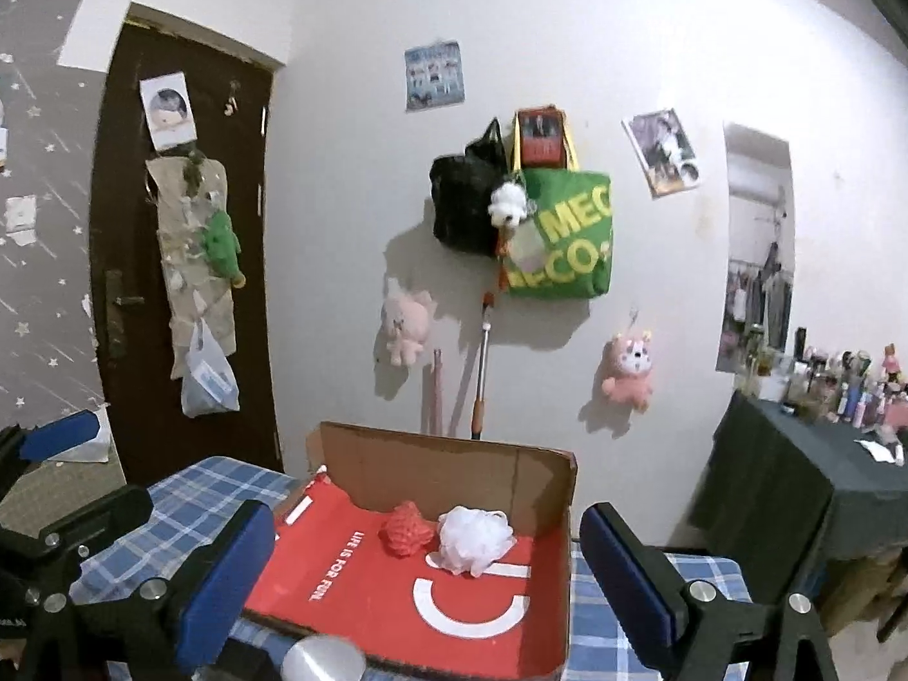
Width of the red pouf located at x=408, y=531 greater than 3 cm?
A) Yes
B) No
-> A
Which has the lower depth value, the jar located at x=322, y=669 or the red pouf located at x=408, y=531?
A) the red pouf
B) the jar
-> B
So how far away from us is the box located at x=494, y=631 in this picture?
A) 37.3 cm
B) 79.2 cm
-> A
